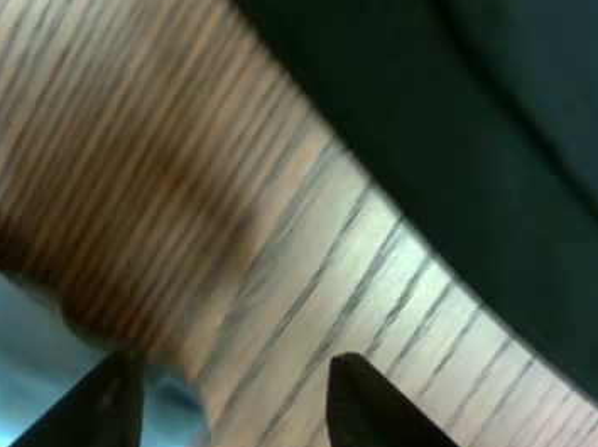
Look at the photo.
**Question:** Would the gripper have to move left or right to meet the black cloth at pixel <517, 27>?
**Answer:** right

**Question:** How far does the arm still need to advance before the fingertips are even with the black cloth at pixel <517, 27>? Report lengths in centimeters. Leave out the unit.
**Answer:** 3.7

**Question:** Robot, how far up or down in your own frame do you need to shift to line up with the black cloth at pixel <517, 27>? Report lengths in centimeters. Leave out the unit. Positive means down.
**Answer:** -5.4

